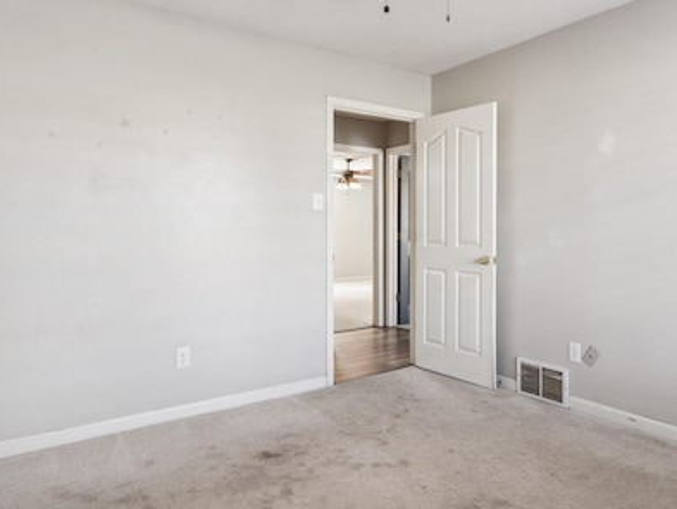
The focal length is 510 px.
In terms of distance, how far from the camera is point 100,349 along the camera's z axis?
316 cm

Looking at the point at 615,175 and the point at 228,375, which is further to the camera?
the point at 228,375

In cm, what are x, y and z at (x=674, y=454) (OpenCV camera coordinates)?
(176, 105, 251)

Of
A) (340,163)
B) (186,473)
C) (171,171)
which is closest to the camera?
(186,473)

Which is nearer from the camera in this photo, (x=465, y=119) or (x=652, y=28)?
(x=652, y=28)

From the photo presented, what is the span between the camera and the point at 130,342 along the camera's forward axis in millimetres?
3236

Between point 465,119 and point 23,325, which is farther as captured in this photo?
point 465,119

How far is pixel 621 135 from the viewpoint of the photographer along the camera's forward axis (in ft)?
9.45

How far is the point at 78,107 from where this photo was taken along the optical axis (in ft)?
9.96

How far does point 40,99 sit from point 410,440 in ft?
9.01

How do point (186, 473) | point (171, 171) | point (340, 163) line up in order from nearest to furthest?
point (186, 473) → point (171, 171) → point (340, 163)

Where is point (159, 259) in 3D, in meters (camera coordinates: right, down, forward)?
(-1.07, 0.02, 3.30)

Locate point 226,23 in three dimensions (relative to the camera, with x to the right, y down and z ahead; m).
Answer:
(-0.72, -1.53, 3.40)

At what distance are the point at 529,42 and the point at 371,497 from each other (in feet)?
10.1

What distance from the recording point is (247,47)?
138 inches

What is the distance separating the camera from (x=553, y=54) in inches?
128

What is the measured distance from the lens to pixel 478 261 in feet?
12.2

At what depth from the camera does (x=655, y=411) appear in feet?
9.10

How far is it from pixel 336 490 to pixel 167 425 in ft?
4.49

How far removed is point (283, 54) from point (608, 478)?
328cm

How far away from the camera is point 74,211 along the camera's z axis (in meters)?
3.05

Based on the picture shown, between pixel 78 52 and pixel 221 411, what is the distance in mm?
2311

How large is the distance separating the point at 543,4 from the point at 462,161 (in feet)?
4.21
